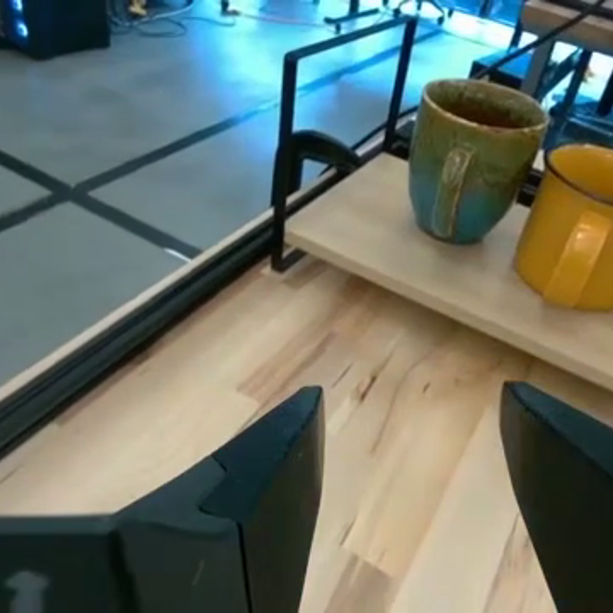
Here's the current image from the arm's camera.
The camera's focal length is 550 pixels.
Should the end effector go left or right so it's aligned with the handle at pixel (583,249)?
Right.
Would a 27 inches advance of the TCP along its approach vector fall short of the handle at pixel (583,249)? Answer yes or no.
No.
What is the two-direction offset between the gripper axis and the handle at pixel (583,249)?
5.6 inches to the right; 1.3 inches down.
